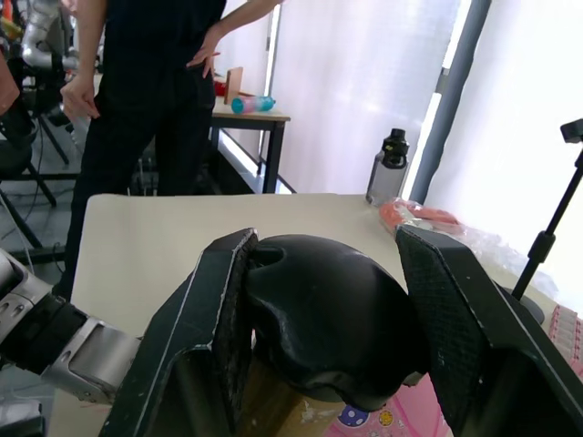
Prompt: How wide does the black T-handle at 328,319 measure? Answer in m.
Response: 0.044

